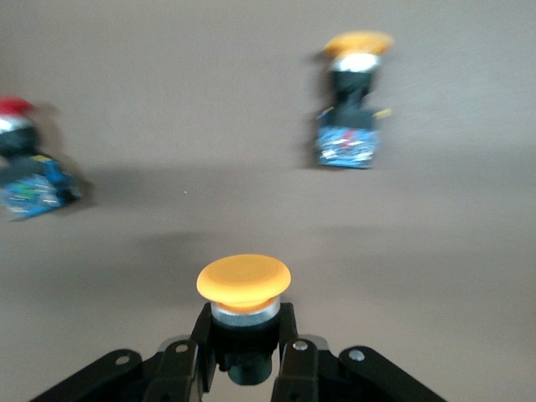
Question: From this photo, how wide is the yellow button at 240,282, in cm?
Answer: About 3.9 centimeters across.

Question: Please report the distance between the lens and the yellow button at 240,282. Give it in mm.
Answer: I'd say 135 millimeters.

